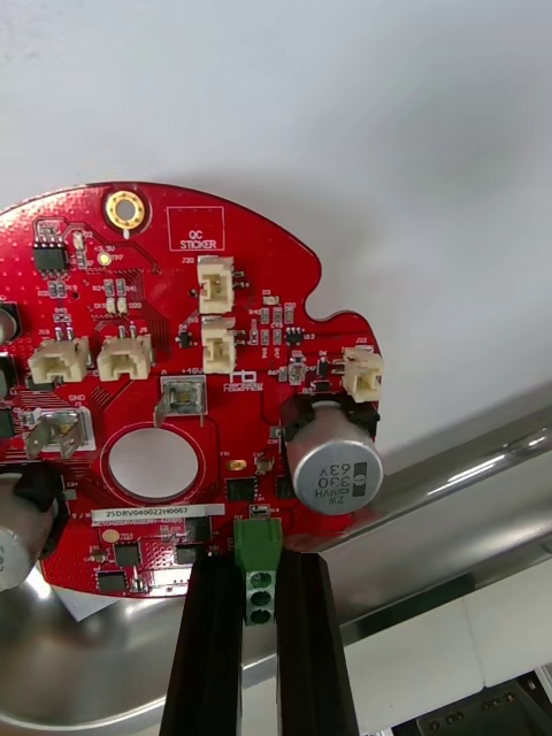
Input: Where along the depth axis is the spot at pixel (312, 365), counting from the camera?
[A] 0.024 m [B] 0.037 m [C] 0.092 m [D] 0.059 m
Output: [C] 0.092 m
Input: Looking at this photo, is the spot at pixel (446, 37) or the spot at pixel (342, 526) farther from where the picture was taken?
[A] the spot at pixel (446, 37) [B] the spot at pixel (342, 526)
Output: [B] the spot at pixel (342, 526)
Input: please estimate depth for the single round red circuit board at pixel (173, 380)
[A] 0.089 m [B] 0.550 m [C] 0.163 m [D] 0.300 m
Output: [A] 0.089 m
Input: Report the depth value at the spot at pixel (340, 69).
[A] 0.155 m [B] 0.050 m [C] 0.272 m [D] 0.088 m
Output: [D] 0.088 m
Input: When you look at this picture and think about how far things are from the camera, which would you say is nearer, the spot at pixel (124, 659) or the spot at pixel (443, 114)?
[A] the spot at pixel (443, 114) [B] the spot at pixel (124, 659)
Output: [A] the spot at pixel (443, 114)
